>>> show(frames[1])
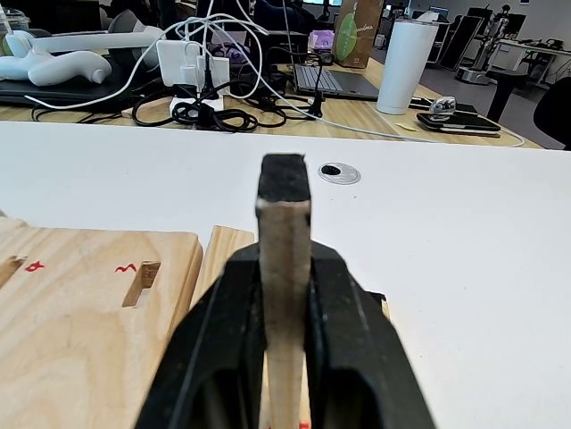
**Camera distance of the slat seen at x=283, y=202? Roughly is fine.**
The camera is 63 mm from the slat seen at x=283, y=202.

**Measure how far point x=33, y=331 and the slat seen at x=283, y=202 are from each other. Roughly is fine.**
approx 169 mm

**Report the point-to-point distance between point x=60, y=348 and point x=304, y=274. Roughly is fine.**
Approximately 148 mm.

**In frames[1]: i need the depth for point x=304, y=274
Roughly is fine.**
The camera is 70 mm from point x=304, y=274.

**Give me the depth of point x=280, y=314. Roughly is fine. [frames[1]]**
Maybe 75 mm.

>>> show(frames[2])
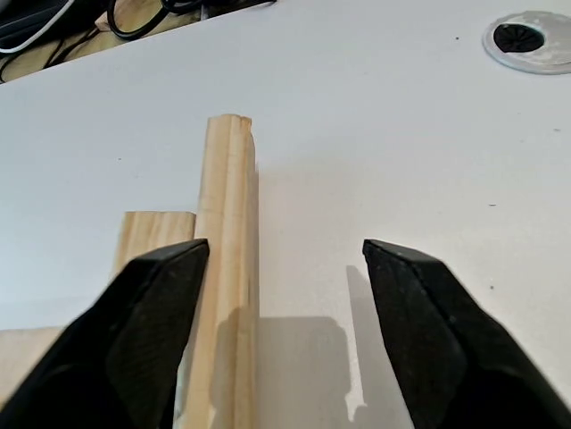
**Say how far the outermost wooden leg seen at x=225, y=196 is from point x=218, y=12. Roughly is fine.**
Around 231 mm, point to point.

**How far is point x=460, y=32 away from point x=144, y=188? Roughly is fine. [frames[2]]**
That's roughly 216 mm.

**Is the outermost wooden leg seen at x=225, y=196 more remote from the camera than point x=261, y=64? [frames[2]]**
no

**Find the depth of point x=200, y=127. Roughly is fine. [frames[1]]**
464 mm, roughly.

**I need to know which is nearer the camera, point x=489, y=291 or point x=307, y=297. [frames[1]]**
Looks like point x=307, y=297.

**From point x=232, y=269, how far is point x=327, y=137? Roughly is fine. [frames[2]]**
That's roughly 95 mm.

